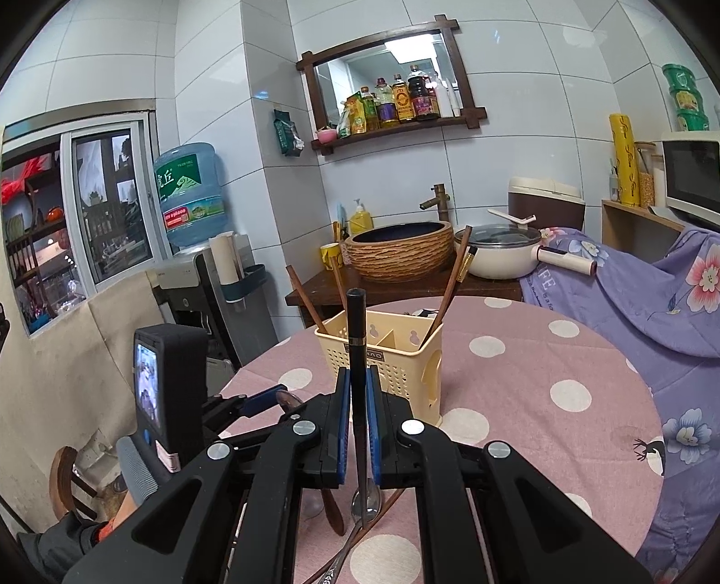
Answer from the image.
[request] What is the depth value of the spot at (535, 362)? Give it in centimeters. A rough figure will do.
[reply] Roughly 40 cm.
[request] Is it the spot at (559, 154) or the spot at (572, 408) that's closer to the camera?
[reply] The spot at (572, 408).
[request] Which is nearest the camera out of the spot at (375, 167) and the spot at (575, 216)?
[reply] The spot at (575, 216).
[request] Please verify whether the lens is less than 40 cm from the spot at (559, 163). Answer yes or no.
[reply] No.
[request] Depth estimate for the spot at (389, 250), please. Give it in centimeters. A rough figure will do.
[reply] Roughly 83 cm.
